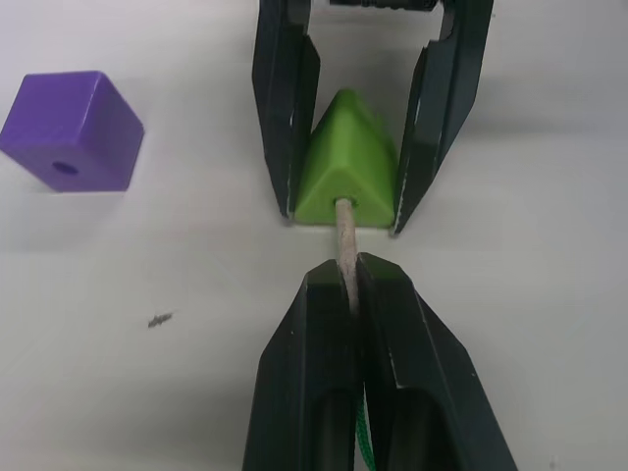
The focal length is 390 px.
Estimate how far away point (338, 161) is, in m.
0.10
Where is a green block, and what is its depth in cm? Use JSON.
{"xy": [351, 156], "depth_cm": 10.6}
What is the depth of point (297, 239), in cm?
12.2
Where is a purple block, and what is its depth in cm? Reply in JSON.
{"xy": [71, 130], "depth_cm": 11.4}
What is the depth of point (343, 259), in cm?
10.6
